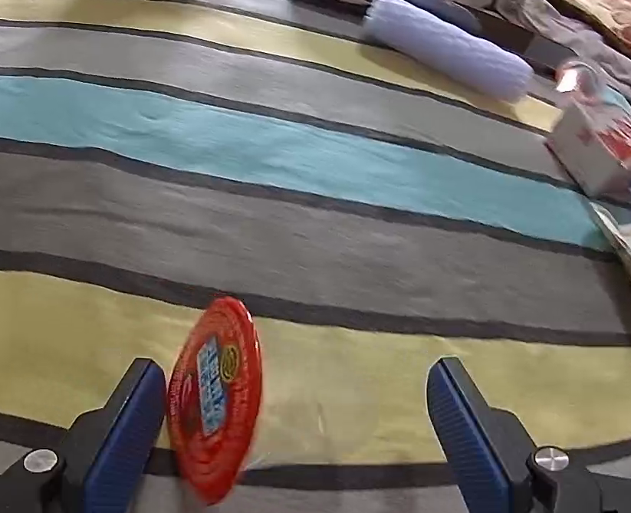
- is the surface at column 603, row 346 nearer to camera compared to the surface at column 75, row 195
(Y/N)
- N.
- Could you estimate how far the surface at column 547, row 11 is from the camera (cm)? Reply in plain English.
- By my estimate, the surface at column 547, row 11 is 82.8 cm from the camera.
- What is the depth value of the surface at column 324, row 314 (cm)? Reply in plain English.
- From the viewpoint of this photo, the surface at column 324, row 314 is 15.2 cm away.
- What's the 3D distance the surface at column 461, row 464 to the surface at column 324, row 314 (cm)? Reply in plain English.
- The actual distance between the surface at column 461, row 464 and the surface at column 324, row 314 is close to 7.3 cm.
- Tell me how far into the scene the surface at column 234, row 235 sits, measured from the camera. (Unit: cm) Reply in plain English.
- The estimated depth of the surface at column 234, row 235 from the camera is 16.1 cm.
